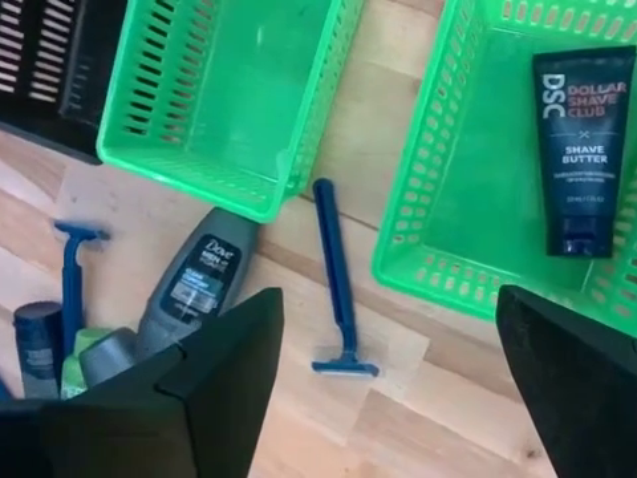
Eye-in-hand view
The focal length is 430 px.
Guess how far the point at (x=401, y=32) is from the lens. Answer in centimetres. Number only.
23.6
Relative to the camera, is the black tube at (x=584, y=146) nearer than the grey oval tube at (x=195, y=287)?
yes
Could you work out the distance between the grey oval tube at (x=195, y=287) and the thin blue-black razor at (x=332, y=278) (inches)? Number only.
3.1
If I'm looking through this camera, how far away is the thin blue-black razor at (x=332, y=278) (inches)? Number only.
10.0
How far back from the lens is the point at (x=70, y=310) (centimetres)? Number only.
32.5
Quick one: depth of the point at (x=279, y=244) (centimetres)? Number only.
27.3
